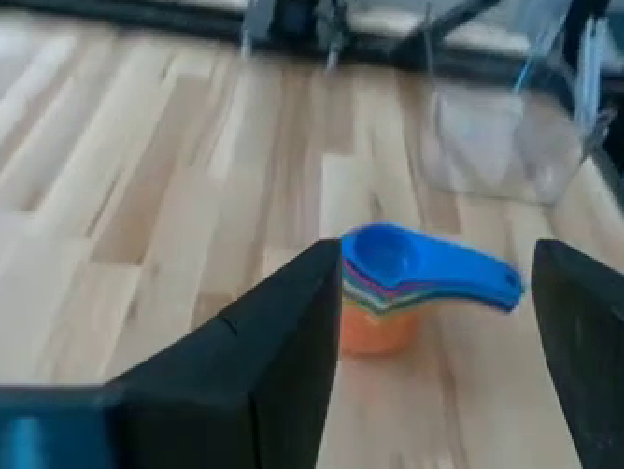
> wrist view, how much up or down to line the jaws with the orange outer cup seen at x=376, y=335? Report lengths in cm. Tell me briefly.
Nudge it 20.0 cm down.
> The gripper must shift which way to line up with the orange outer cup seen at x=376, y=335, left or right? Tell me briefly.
I'm going with left.
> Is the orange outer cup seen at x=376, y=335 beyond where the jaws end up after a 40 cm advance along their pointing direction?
No
